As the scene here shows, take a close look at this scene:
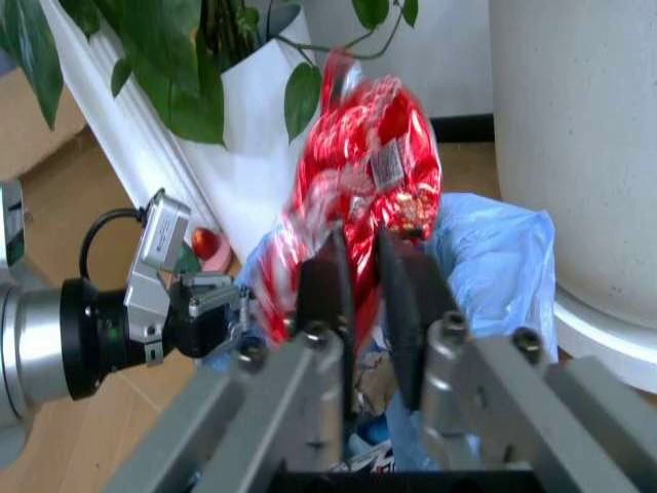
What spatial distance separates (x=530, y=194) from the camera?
0.403 metres

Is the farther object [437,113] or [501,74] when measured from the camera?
[437,113]

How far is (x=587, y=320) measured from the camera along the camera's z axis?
1.384 feet

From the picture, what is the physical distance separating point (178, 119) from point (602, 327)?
2.182 feet

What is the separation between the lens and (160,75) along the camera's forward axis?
0.546 metres

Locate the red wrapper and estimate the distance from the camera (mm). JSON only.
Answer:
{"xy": [364, 185], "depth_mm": 152}

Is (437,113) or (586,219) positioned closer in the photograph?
(586,219)

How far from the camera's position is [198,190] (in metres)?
1.046

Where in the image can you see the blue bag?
(481,252)

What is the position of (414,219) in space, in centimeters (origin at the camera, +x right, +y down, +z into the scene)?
(4.0, -1.0, 14.9)

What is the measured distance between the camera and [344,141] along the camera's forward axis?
0.502 feet

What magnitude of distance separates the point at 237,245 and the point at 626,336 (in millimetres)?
746

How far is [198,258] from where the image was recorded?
1.033m

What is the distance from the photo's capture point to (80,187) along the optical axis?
1.018 meters

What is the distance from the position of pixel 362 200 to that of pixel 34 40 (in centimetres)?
57.5

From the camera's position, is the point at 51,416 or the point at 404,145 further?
the point at 51,416

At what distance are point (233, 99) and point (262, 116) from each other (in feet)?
0.208

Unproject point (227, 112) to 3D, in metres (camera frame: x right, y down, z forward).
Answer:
(-0.190, -0.199, 0.639)

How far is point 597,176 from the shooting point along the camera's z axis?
1.044 feet
